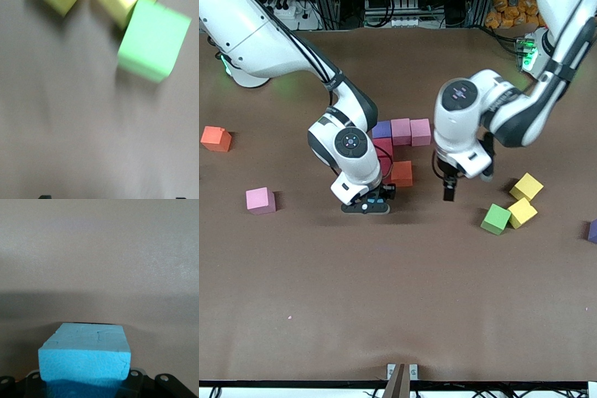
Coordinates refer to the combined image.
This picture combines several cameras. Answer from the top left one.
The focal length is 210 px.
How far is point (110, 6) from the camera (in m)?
0.247
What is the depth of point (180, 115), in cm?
28.6
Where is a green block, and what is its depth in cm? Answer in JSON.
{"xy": [154, 40], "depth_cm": 21.7}
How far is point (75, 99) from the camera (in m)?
0.273
